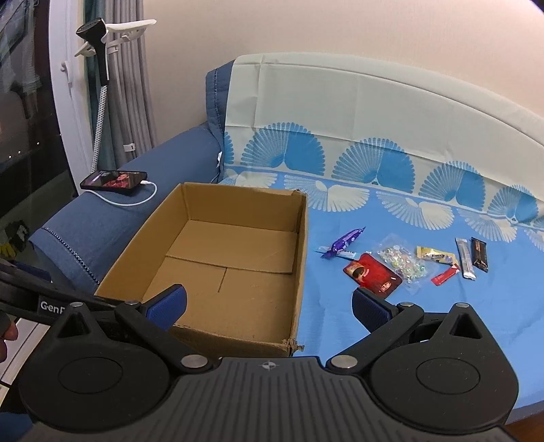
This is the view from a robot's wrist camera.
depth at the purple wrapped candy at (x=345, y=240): 559 millimetres
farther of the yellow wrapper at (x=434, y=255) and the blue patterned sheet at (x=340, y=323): the yellow wrapper
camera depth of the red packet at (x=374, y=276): 499 millimetres
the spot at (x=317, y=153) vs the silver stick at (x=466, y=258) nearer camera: the silver stick at (x=466, y=258)
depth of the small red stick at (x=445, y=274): 488 millimetres
